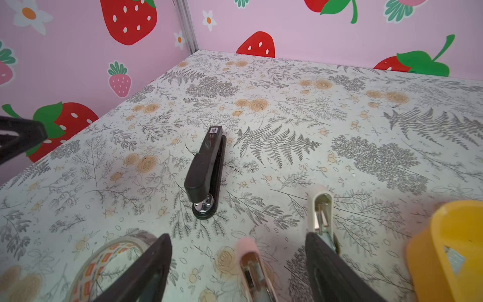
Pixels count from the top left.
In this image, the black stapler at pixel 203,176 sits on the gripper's left.
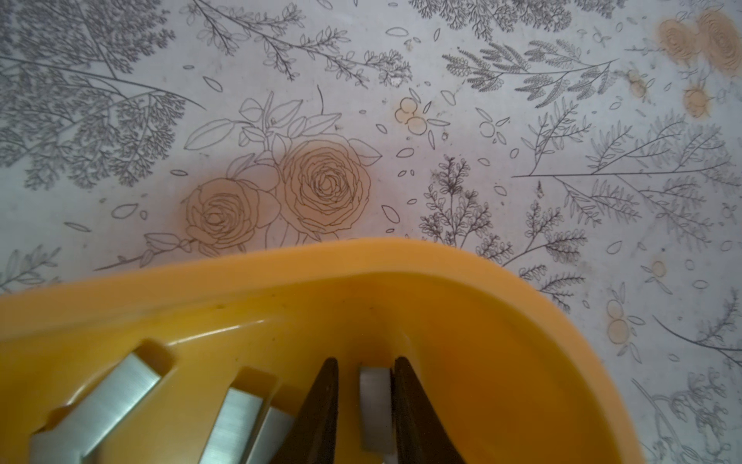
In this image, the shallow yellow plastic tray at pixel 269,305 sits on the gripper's left.
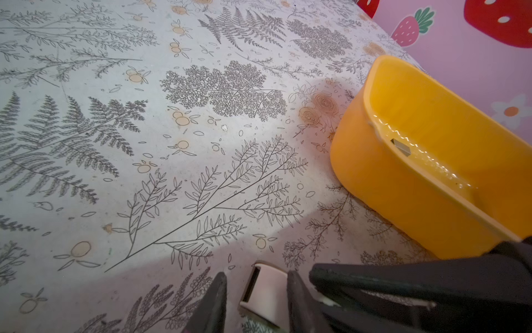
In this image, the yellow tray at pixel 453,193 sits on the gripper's right.
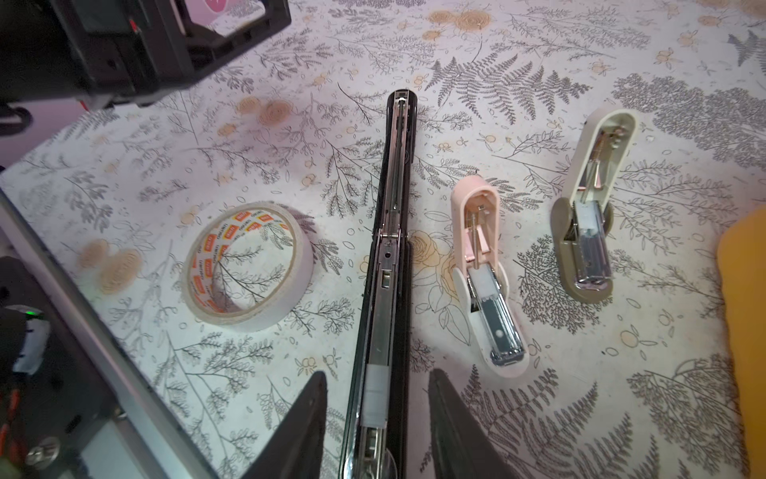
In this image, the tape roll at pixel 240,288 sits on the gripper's left.
